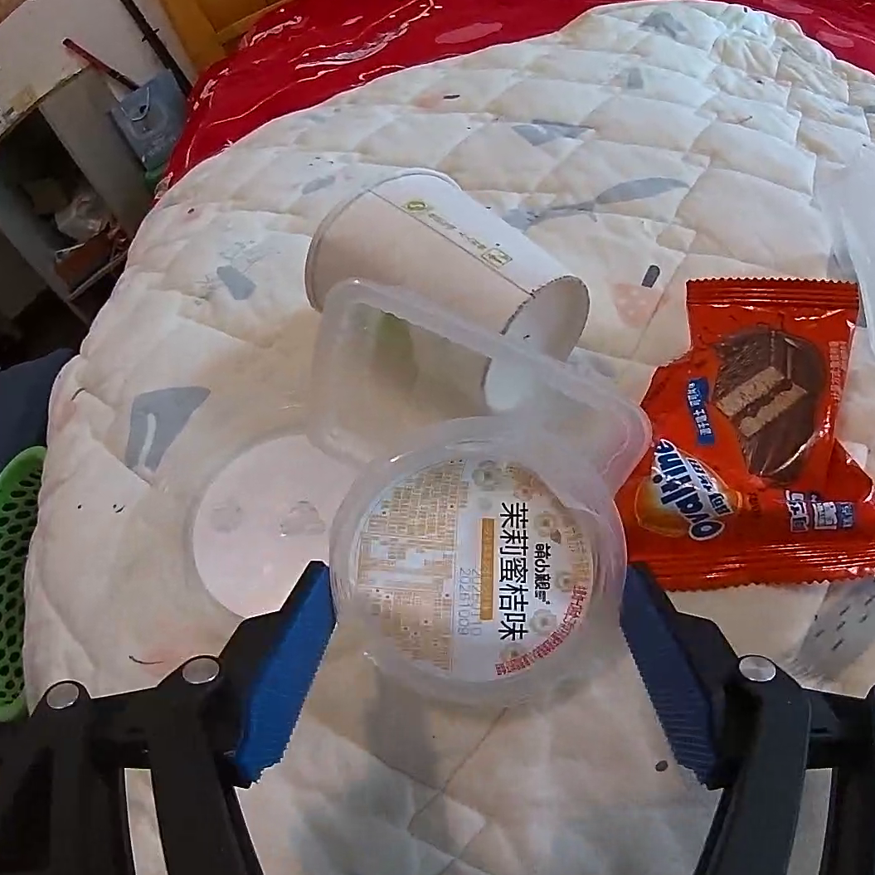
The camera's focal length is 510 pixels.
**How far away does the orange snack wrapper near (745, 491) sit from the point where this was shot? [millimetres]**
About 117 millimetres.

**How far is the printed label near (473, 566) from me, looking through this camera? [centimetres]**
About 11.4 centimetres.

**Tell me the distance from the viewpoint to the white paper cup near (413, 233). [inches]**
About 6.2 inches.

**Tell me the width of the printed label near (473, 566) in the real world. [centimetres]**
About 5.1 centimetres.

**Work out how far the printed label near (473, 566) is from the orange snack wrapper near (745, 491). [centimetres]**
About 7.1 centimetres.

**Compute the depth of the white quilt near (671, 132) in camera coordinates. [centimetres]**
About 25.9 centimetres.

